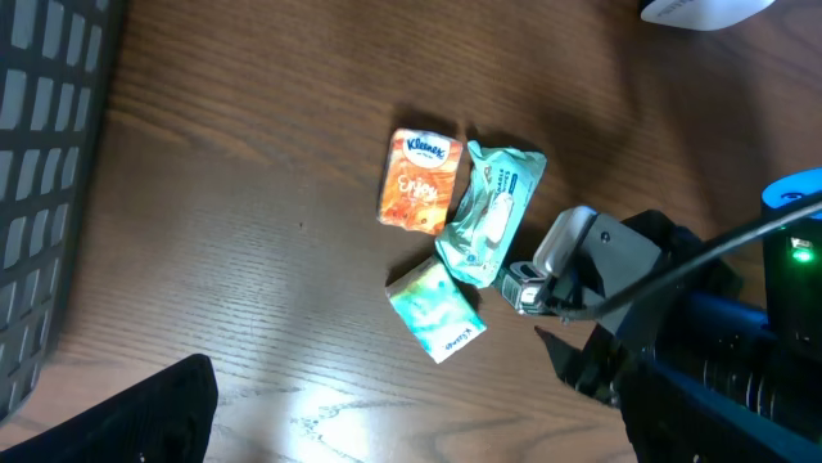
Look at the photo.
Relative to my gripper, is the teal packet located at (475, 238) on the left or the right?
right
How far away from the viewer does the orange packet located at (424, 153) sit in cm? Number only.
31.3
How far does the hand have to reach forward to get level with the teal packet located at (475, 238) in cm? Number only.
22.2
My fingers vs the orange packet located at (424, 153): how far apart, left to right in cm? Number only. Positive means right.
+0.8
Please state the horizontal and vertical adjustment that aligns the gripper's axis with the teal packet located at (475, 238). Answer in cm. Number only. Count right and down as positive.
+4.9, +7.7
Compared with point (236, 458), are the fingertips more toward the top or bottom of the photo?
top
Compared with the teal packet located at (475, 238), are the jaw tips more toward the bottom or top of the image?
bottom
